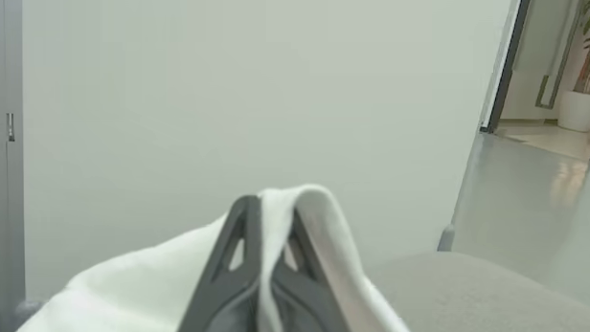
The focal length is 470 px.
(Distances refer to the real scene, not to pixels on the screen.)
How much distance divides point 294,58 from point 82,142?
358mm

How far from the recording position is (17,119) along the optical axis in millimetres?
543

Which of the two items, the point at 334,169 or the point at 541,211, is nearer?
the point at 334,169

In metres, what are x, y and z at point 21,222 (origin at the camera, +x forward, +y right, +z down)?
(0.578, -0.358, 0.074)

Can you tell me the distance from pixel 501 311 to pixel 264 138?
425 millimetres

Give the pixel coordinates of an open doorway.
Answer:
(579, 3)

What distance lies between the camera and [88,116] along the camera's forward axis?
0.594 m

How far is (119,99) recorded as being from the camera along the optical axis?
0.613 meters

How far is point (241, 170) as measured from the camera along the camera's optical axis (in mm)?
770

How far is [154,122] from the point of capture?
65.3 cm

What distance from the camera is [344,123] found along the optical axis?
0.879 m

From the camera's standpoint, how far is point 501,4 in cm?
105.2

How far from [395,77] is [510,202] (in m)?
2.107

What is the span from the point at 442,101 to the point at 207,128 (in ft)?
1.843

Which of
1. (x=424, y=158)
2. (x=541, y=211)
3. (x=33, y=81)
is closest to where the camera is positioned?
(x=33, y=81)

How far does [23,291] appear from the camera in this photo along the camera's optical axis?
604 mm

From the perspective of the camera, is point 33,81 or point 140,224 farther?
point 140,224

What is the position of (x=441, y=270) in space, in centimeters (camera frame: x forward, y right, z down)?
(62.6, 19.2, 13.7)
